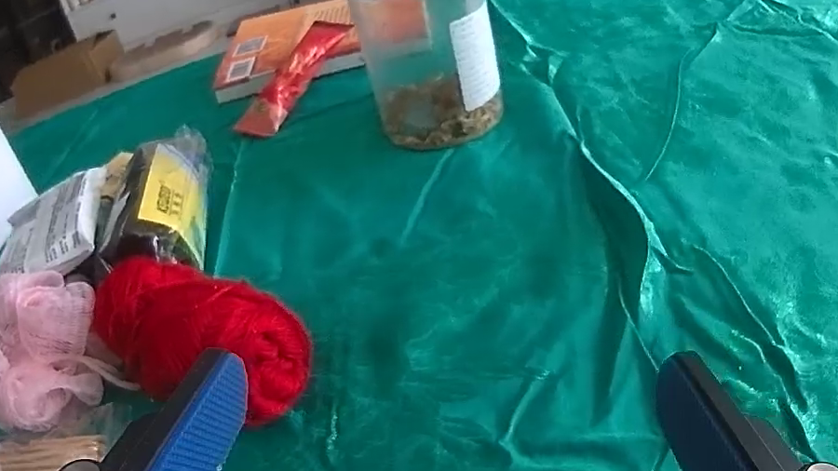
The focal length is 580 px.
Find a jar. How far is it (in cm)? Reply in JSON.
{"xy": [426, 40], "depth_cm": 32.2}
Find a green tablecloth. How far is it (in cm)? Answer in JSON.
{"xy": [641, 189], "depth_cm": 28.8}
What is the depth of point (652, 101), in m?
0.354
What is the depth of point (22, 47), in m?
2.649
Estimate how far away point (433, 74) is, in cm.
33.6
